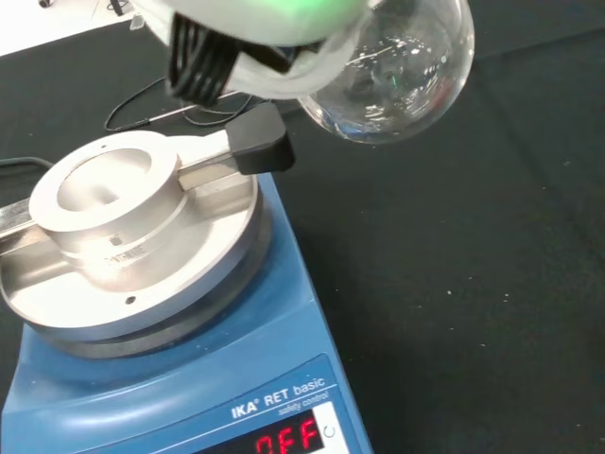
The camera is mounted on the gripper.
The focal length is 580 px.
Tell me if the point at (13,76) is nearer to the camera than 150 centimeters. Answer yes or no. Yes.
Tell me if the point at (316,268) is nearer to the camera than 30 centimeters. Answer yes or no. No.
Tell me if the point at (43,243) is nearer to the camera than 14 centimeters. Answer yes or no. No.
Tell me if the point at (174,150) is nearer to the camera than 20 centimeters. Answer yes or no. No.
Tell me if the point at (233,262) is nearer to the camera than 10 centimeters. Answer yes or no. No.
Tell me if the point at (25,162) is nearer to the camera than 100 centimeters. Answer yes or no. Yes.
